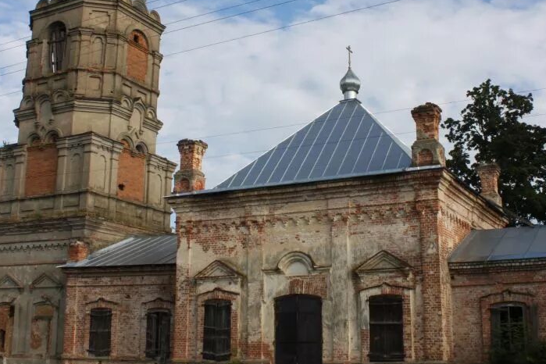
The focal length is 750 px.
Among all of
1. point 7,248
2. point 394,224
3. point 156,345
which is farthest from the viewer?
point 7,248

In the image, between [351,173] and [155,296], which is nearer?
[351,173]

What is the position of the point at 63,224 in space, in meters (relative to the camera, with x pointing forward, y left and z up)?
(25.28, 6.97, -1.41)

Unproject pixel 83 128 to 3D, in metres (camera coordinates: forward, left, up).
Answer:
(26.78, 6.69, 1.90)

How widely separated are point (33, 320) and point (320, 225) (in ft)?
38.5

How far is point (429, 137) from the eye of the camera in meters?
17.2

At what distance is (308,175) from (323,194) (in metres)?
0.78

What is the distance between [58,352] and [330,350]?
34.1ft

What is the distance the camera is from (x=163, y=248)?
2355cm

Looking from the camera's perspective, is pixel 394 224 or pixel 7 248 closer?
pixel 394 224

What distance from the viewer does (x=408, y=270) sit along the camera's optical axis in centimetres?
1683

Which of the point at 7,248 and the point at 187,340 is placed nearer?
the point at 187,340

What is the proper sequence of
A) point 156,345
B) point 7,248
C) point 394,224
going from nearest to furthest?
point 394,224, point 156,345, point 7,248

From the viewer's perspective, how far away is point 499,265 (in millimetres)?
16966

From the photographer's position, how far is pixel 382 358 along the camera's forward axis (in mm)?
16733

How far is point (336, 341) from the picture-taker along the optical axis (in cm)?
1724

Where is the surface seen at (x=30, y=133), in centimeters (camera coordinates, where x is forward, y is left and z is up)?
(2769, 888, 179)

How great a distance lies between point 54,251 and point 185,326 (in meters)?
8.03

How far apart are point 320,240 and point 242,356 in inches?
133

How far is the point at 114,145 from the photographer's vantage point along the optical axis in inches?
1056

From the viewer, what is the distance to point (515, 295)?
55.2ft

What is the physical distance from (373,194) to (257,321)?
4178mm

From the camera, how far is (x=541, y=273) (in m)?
16.6
